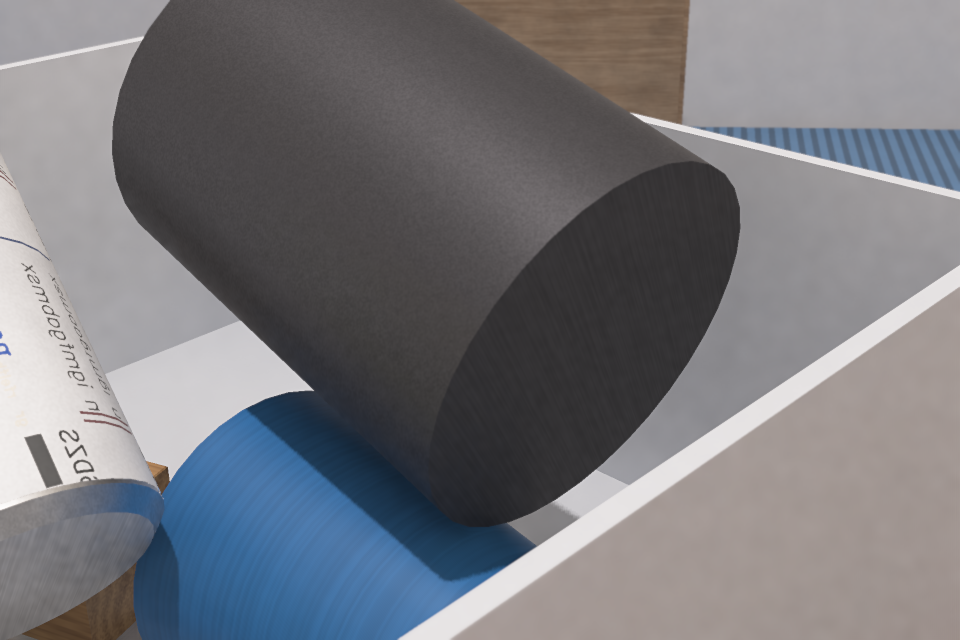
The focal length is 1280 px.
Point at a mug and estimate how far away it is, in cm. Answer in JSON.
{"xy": [429, 231], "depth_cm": 22.7}
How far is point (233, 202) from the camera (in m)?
0.26
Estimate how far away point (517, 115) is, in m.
0.24
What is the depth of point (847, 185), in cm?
31.3
